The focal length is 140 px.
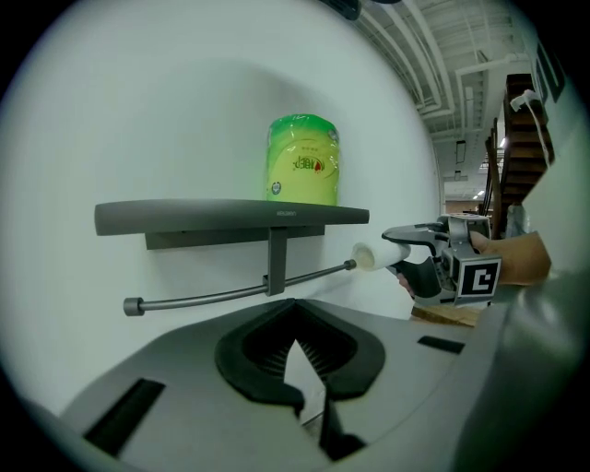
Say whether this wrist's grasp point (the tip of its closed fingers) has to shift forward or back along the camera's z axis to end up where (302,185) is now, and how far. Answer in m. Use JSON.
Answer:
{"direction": "forward", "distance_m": 0.024}

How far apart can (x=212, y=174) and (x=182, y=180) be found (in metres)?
0.038

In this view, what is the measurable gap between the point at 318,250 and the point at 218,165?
0.723 feet

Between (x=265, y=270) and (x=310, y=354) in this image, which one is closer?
(x=310, y=354)

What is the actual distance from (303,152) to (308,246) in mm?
165

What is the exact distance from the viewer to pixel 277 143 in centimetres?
13.3

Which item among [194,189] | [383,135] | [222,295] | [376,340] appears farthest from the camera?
[383,135]

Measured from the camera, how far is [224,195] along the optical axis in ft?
0.552

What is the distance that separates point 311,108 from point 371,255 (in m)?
0.298

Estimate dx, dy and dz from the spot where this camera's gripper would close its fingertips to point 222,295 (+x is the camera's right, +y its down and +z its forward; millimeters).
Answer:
(-74, 2, 4)

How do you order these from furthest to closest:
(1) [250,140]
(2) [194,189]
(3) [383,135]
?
(3) [383,135] → (1) [250,140] → (2) [194,189]

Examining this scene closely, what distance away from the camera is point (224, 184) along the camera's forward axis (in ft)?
0.545

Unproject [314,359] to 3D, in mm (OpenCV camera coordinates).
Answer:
(15, 92, 82)

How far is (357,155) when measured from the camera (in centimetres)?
30.3

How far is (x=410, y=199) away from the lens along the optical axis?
1.842 ft

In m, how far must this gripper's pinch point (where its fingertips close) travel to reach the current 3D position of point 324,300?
0.216

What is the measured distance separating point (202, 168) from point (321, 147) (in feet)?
0.481

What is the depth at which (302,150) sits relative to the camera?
12.7 centimetres

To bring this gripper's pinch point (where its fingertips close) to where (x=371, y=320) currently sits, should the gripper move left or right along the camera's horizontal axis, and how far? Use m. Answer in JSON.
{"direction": "right", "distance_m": 0.036}

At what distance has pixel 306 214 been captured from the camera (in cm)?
12.2

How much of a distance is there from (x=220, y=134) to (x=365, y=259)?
11.06 inches

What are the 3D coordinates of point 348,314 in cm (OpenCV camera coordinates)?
(3.4, 5.0, 7.7)

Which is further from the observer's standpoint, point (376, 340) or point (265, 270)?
point (265, 270)

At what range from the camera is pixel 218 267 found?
0.173m

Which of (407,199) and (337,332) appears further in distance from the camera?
(407,199)

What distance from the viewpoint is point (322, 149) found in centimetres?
13.1

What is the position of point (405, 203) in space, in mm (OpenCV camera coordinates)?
(491, -141, 514)
